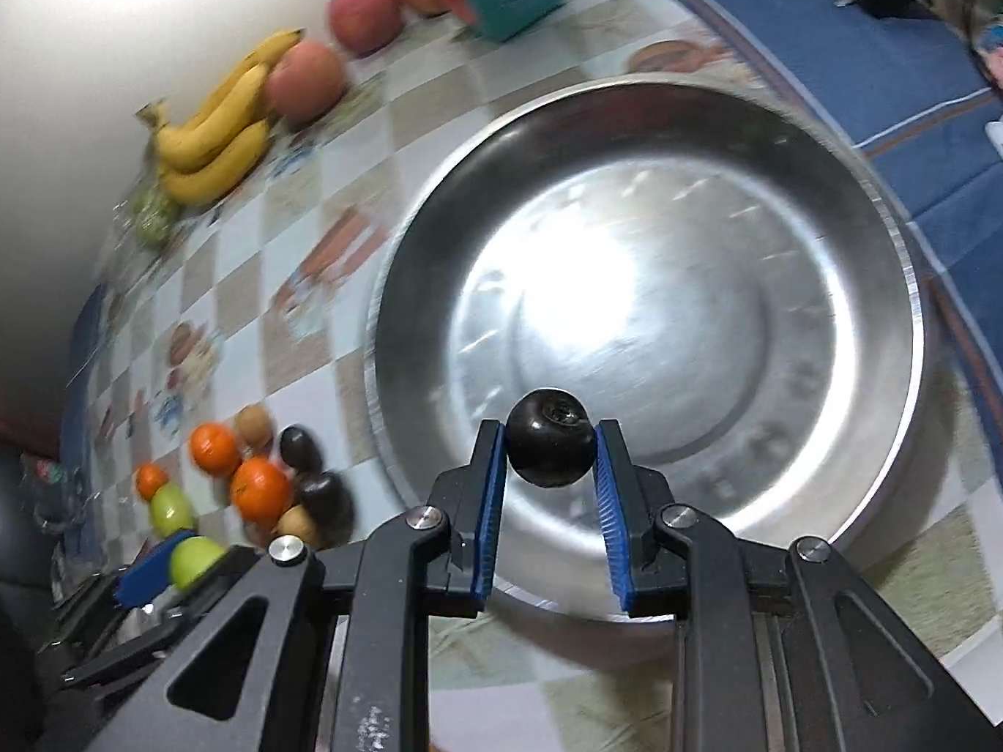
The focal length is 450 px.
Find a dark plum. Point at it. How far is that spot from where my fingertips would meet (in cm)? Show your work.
Where the fingertips would meet: pixel (547, 442), depth ≈ 12.9 cm
Dark plum: pixel (551, 449), depth ≈ 10.8 cm
Ahead = object depth - fingertip depth = 10.8 - 12.9 = -2.1 cm
Right of the fingertips ≈ 0.1 cm
Down from the fingertips ≈ -0.4 cm
Distance = √(ahead² + right² + down²) = √((-2.1)² + 0.1² + (-0.4)²) = 2.1 cm
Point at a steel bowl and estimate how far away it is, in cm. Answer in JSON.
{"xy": [905, 284], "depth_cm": 12.7}
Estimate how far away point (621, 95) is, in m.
0.196
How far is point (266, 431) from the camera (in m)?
0.227
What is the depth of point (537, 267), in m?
0.213
